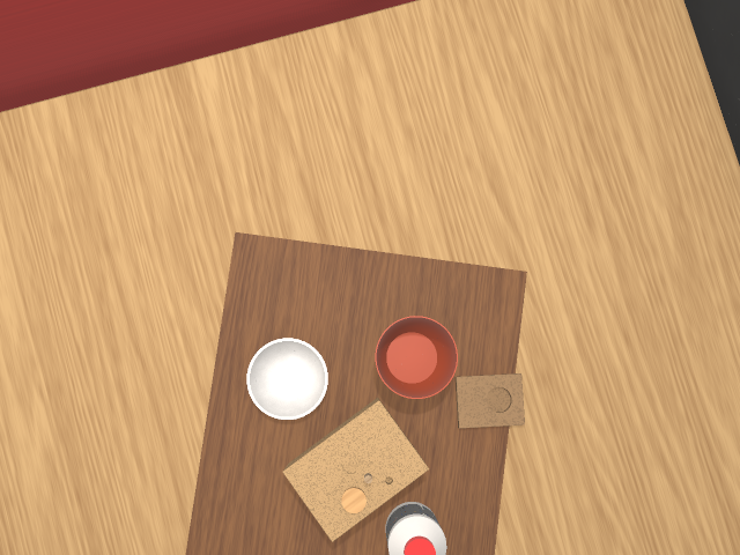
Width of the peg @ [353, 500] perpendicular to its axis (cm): 2.5 cm
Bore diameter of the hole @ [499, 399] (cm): 2.8 cm
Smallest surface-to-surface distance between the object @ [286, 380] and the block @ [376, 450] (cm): 3.1 cm
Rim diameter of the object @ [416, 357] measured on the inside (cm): 8.2 cm
